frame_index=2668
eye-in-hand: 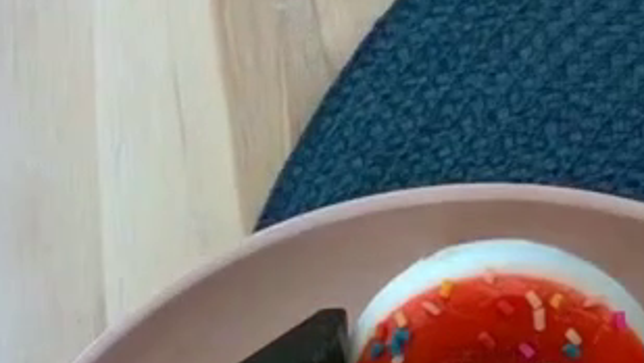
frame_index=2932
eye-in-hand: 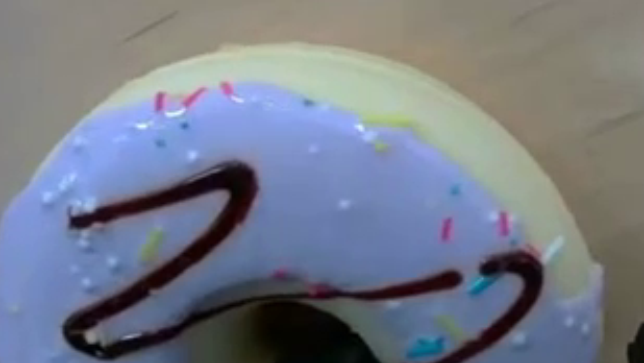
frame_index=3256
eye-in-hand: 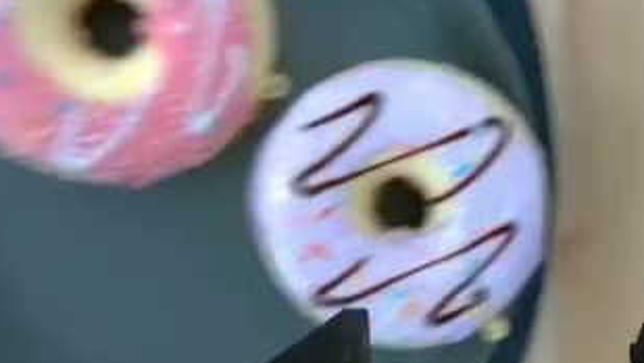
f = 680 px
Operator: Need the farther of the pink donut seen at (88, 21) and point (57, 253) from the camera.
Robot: point (57, 253)
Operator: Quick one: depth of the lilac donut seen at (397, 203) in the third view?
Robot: 186 millimetres
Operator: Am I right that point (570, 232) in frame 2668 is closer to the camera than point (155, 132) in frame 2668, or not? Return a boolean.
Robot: true
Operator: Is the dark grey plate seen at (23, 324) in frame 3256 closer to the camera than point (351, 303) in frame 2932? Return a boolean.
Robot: false
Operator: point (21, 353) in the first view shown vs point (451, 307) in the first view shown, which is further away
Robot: point (21, 353) in the first view shown
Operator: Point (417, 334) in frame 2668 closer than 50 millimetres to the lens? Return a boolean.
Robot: false
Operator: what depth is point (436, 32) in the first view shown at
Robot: 146 millimetres
